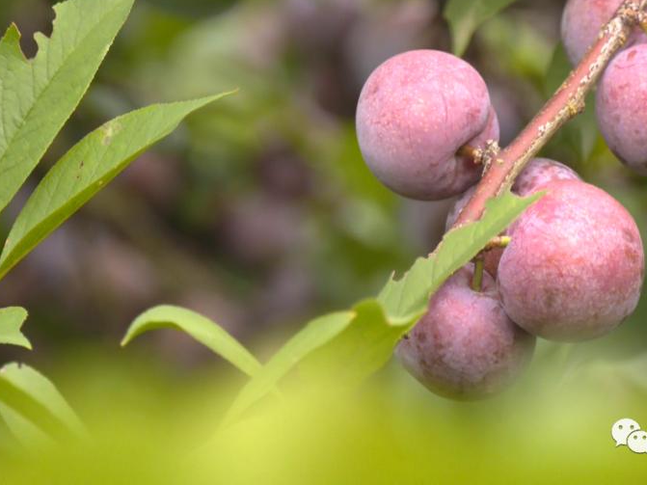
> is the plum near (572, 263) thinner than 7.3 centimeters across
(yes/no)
yes
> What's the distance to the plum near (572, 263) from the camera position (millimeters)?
546 millimeters
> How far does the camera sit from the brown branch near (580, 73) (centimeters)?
58.5 centimeters
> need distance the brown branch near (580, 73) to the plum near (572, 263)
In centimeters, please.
7.0 centimeters
